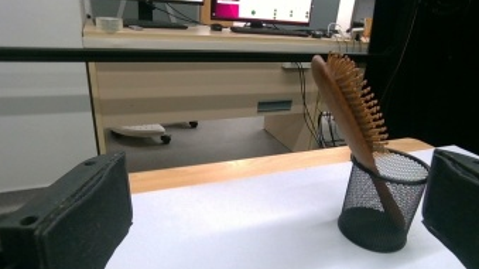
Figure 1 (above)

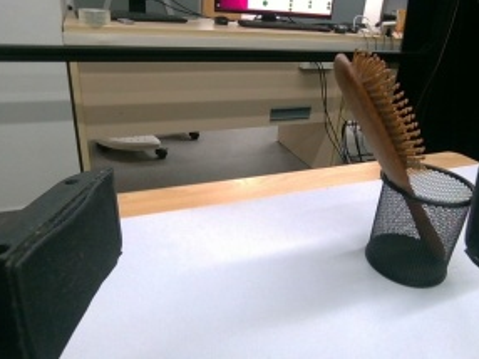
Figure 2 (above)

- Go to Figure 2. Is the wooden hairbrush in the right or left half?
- Right
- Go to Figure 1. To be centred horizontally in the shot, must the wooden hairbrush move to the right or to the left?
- Left
